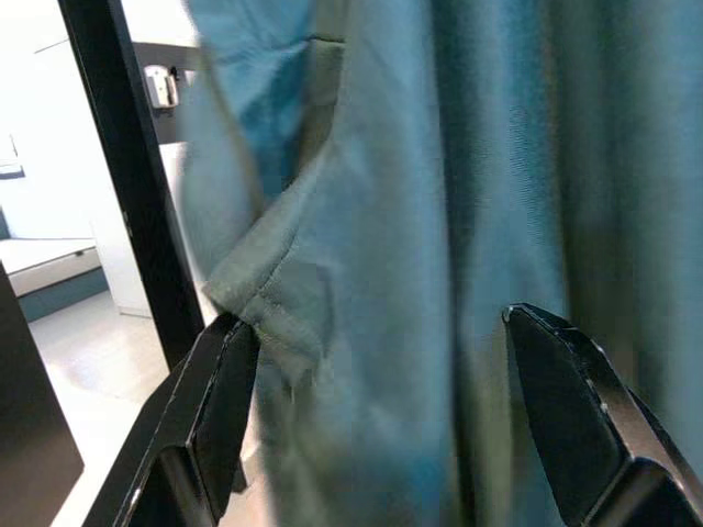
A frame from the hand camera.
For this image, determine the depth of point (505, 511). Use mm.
105

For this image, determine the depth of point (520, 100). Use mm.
97

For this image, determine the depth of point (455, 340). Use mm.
107

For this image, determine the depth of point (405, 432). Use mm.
104

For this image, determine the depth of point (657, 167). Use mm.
91

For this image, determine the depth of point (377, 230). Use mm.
97

